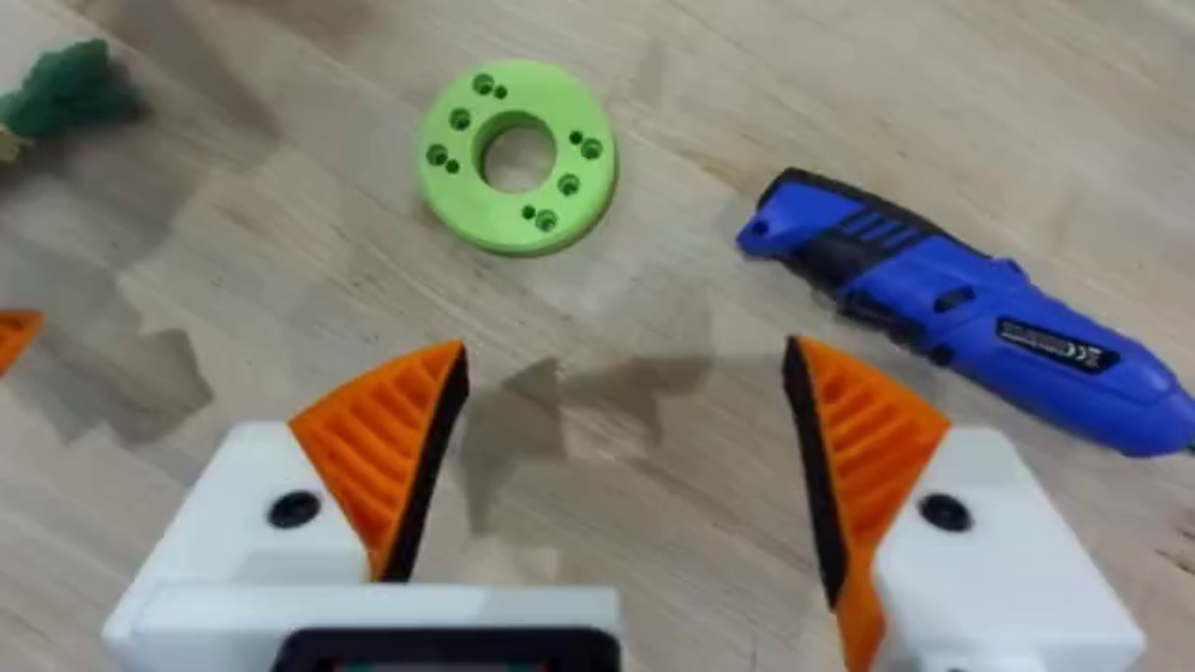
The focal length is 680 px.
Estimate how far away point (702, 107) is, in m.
0.326
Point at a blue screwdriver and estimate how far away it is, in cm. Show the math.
Position in the image: (971, 307)
Edges: (952, 369), (1009, 260)
Span in pixels = √((1009 − 952)² + (369 − 260)²) = 123 px
Actual span ≈ 4.7 cm
Depth = focal length × actual span / span in pixels = 680 × 4.7 / 123 = 26.0 cm
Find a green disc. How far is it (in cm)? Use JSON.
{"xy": [518, 154], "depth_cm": 32.2}
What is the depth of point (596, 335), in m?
0.318
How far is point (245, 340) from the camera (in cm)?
31.8
